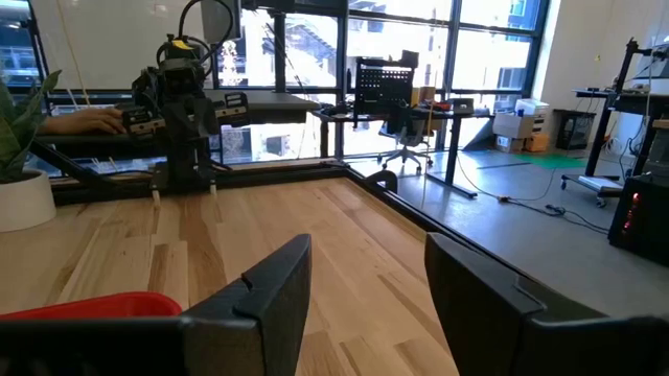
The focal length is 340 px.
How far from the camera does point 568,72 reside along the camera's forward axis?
4.54m

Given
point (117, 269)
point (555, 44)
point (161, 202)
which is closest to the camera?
point (117, 269)

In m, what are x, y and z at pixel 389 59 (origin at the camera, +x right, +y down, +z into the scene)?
(0.368, -1.005, 2.596)

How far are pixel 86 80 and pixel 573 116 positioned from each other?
18.960 feet

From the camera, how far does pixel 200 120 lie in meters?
0.51

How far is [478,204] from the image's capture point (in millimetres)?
3239

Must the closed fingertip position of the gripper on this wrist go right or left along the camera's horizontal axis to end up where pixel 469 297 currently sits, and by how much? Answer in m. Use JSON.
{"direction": "right", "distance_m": 0.019}

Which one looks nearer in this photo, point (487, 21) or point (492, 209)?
point (492, 209)

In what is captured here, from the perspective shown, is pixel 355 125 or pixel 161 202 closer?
pixel 161 202

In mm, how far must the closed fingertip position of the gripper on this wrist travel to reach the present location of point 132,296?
336

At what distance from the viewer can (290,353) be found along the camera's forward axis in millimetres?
78

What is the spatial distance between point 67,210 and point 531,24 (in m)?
5.54

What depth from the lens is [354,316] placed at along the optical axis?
1.189 feet

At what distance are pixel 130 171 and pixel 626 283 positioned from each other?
8.796 feet

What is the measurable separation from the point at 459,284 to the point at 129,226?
1.946 ft

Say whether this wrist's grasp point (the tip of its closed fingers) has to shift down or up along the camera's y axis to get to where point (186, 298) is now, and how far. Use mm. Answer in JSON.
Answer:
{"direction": "down", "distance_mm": 104}

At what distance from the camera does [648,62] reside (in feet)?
9.83

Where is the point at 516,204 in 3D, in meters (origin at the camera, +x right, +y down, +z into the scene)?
(1.683, 0.137, 3.239)

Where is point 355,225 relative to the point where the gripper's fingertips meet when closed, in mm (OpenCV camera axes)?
(14, 42, 472)

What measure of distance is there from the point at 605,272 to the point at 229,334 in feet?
9.28

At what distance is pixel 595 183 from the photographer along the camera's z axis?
11.217 feet

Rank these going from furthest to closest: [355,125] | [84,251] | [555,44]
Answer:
[555,44] > [355,125] > [84,251]

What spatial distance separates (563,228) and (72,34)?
427.7 centimetres

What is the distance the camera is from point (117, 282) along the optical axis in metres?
0.40

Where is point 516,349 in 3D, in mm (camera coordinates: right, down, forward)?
(32, 29, 61)

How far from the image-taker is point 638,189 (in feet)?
8.02

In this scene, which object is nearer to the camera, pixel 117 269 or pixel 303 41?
pixel 117 269
